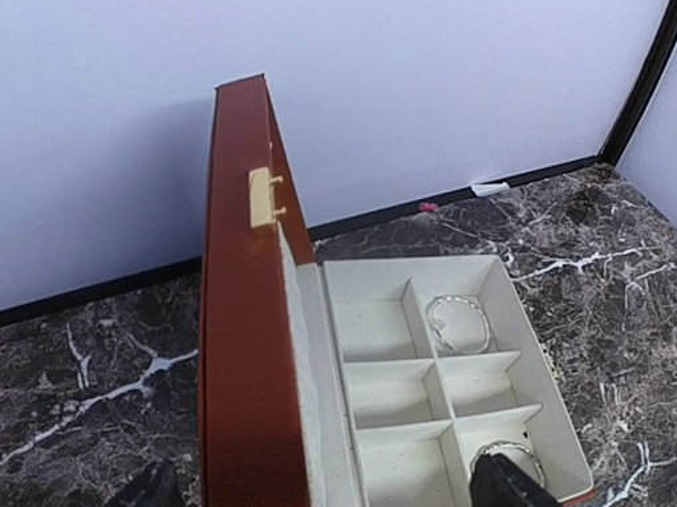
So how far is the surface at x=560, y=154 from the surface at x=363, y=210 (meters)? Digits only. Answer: 0.383
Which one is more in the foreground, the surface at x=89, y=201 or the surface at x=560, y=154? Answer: surface at x=89, y=201
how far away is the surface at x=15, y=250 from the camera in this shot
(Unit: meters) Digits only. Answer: 0.335
